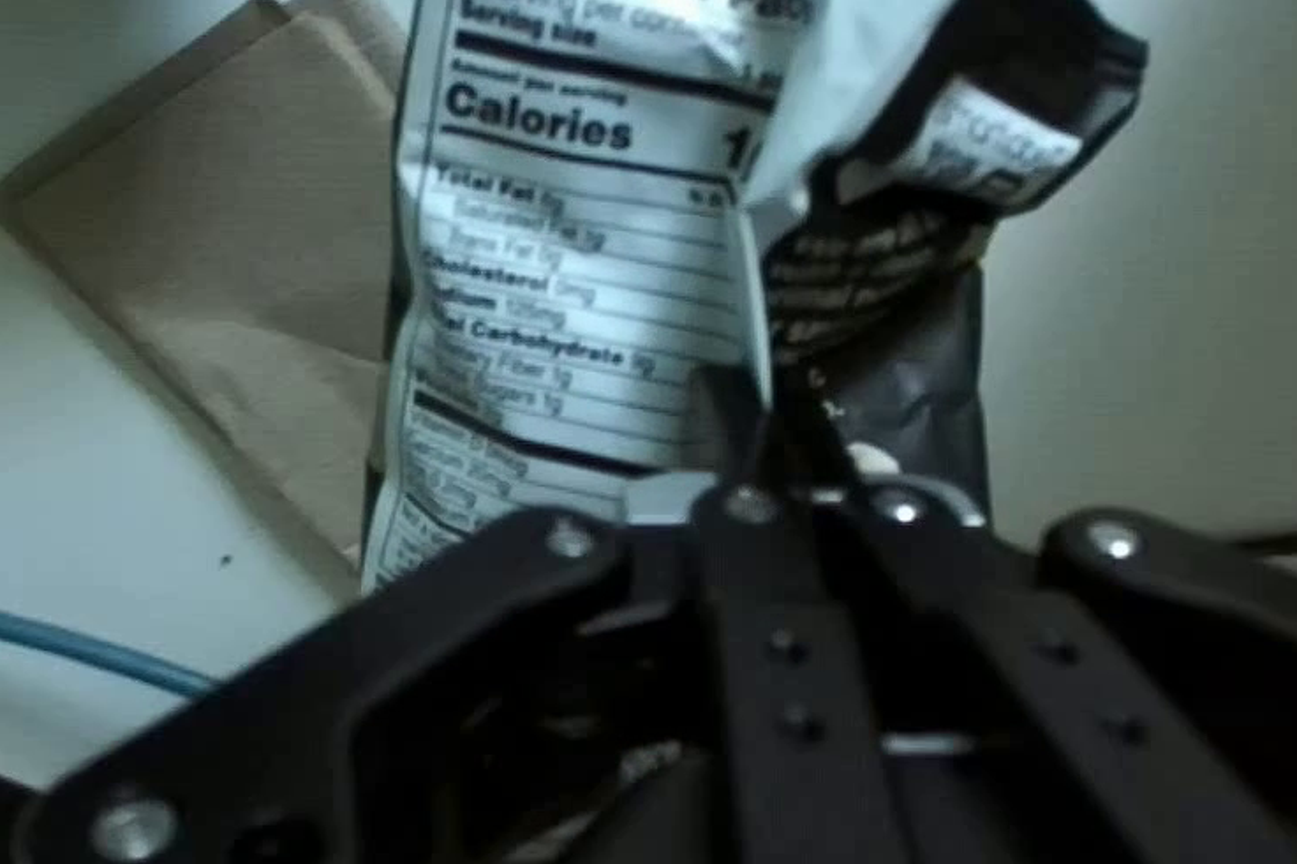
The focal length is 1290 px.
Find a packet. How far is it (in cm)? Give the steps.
Location: (763, 59)
Endpoints: (394, 166), (978, 253)
Apparent span = √((978 - 394)² + (253 - 166)²) = 590 px
Real span ≈ 7.2 cm
Depth = focal length · real span / apparent span = 1290 · 7.2 / 590 = 15.7 cm
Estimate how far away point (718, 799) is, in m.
0.086
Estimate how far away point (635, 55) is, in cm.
14.7
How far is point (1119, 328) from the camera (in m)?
0.375
